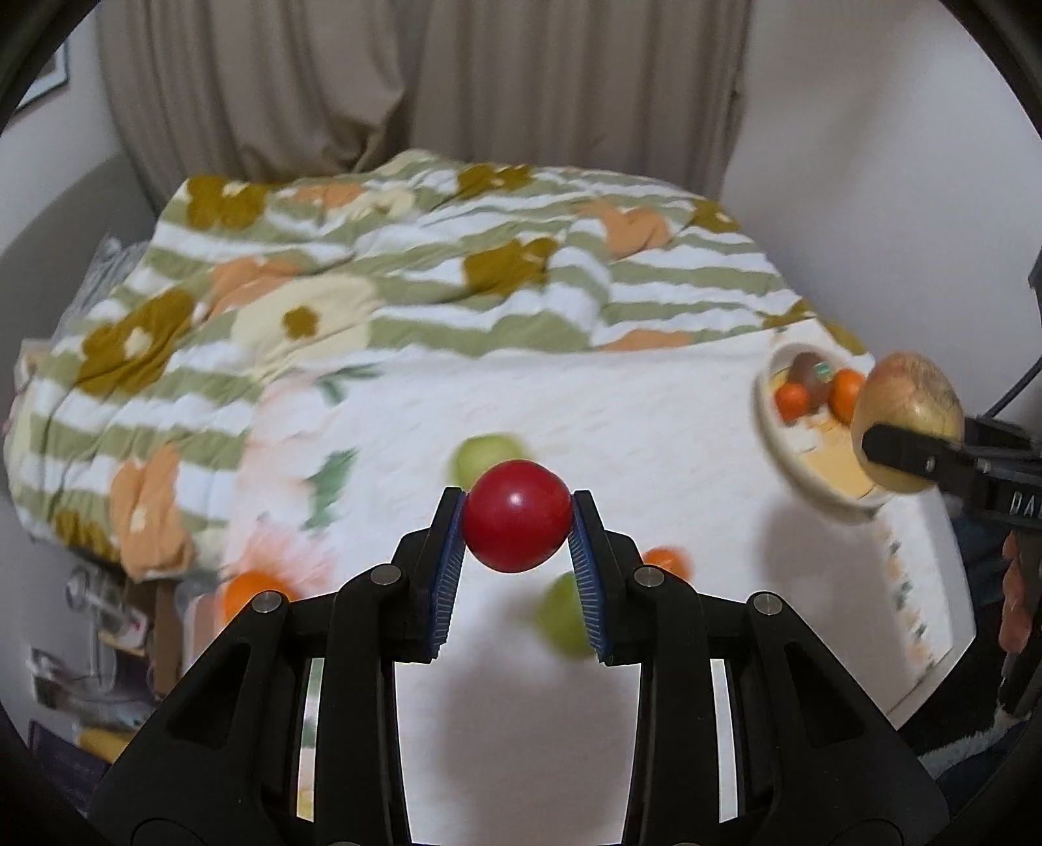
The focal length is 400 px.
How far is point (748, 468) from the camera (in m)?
0.30
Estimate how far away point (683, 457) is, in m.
0.30
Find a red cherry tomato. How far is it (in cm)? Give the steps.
Location: (519, 506)
Edge pixels: (472, 488), (560, 546)
Span in the image = √((560 − 472)² + (546 − 488)²) = 105 px
True span ≈ 2.9 cm
Distance = focal length × true span ÷ span in the image = 400 × 2.9 ÷ 105 = 11.0 cm
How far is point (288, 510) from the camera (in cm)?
25.5
